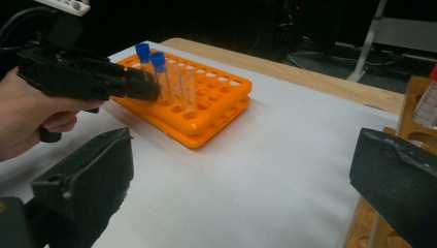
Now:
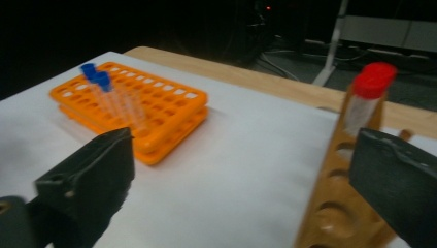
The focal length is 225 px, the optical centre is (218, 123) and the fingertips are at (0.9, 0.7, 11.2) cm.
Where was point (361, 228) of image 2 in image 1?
out of view
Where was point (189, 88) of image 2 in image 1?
[233, 76]
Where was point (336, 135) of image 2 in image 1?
[404, 125]
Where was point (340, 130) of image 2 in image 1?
[410, 120]
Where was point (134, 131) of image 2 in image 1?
[181, 113]
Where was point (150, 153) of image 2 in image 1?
[195, 136]
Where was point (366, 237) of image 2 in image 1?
out of view
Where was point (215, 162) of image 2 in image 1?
[258, 151]
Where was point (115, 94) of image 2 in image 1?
[169, 74]
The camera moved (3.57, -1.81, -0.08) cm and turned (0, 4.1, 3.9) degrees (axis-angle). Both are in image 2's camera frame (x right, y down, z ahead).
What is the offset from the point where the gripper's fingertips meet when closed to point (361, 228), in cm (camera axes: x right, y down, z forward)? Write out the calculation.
Match in image 1: out of view, so can't triangulate
Depth by eye ≈ 12.9 cm
Right of the camera = (x - centre x) * depth / focal length = (361 - 218) * 12.9 / 225 = 8.2 cm
Down from the camera = (y - centre y) * depth / focal length = (228 - 123) * 12.9 / 225 = 6.0 cm
Offset = (right, down, depth) - fingertips = (8.2, 6.0, 12.9) - (0.9, 0.7, 11.2) = (7.3, 5.3, 1.7) cm
If I closed now, would that point be between the fingertips? no
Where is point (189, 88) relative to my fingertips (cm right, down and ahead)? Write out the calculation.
Match in image 1: (233, 76)
Lens distortion: small
Corrected for the turn = (233, 76) rotated by (0, -4.1, -3.9) degrees = (214, 76)
Shift in x = 214 - 189 = 25 px
Pixels from centre = 214 - 218 = -4 px
Depth = (focal length * move right - pixels from centre * move ahead) / shift = (225 * 3.57 - (-4) * (-0.08)) / 25 = (803.25 - 0.32) / 25 = 802.93 / 25 = 32.1 cm
Right of the camera = (x - centre x) * depth / focal length = (189 - 218) * 32.1 / 225 = -4.1 cm
Down from the camera = (y - centre y) * depth / focal length = (88 - 123) * 32.1 / 225 = -5.0 cm
Offset = (right, down, depth) - fingertips = (-4.1, -5.0, 32.1) - (0.9, 0.7, 11.2) = (-5.0, -5.7, 20.9) cm
If I closed now, would that point be between the fingertips? no
